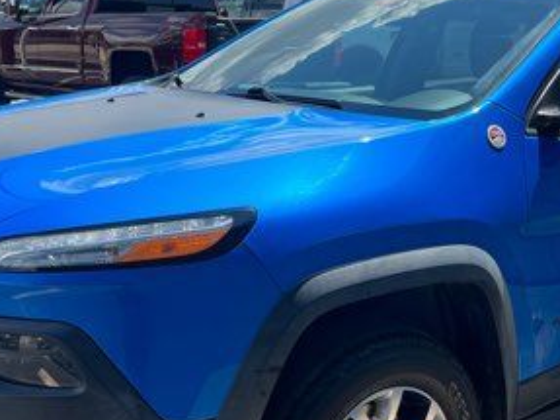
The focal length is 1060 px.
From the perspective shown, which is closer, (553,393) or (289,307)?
(289,307)

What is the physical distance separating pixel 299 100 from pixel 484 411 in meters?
1.11

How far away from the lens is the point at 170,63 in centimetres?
1105

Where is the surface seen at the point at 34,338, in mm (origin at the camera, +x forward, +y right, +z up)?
(2235, -513, -270)

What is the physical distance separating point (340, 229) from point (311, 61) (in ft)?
4.09

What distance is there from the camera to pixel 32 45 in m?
12.5

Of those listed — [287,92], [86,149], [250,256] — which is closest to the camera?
[250,256]

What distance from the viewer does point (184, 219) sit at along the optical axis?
232cm

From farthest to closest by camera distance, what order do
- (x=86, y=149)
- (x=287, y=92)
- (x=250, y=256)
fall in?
(x=287, y=92)
(x=86, y=149)
(x=250, y=256)

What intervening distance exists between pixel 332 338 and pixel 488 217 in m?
0.54

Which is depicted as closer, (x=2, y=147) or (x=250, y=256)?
(x=250, y=256)

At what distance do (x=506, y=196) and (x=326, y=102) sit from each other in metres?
0.70

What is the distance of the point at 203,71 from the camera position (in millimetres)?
3981

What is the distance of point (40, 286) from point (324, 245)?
64cm

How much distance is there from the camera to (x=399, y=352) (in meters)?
2.61

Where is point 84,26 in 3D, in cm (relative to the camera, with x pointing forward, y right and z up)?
(1157, -209, 196)

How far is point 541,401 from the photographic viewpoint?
3069 millimetres

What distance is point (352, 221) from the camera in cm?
250

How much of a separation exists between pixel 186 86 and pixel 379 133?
4.19ft

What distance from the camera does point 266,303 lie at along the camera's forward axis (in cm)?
234

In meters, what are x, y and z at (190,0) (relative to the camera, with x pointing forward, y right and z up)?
(11.97, -0.99, 2.32)

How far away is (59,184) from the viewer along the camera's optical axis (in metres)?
2.49

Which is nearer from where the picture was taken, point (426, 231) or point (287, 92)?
point (426, 231)
